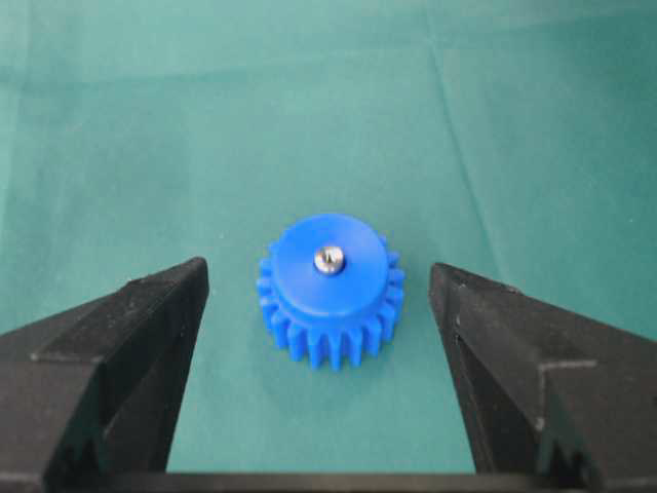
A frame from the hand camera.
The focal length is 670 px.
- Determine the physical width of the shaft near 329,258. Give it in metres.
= 0.012
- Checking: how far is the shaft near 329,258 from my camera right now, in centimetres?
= 27.8
